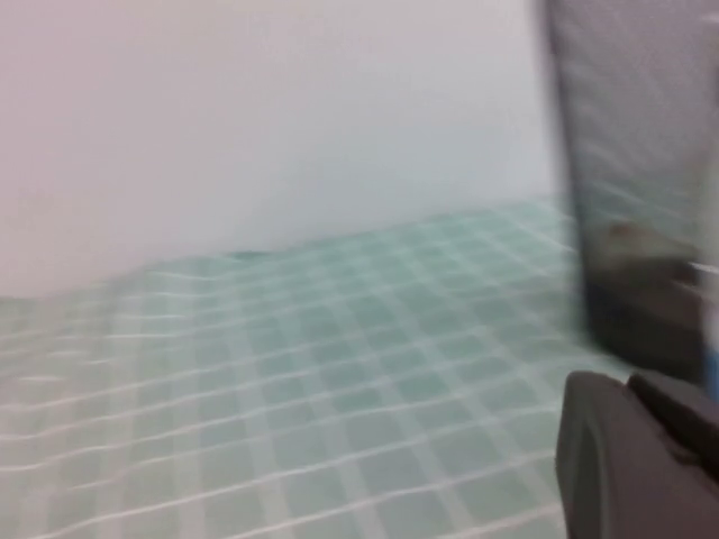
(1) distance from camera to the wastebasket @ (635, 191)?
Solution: approximately 41.5cm
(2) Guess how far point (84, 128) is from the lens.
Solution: approximately 68.7cm
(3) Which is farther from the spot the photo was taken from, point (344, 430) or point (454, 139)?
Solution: point (454, 139)
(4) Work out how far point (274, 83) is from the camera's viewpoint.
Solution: approximately 71.2cm
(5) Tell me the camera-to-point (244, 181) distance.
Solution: approximately 74.5cm
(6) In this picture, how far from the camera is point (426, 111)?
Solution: approximately 76.2cm
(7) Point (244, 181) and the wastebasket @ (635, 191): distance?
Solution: approximately 44.4cm
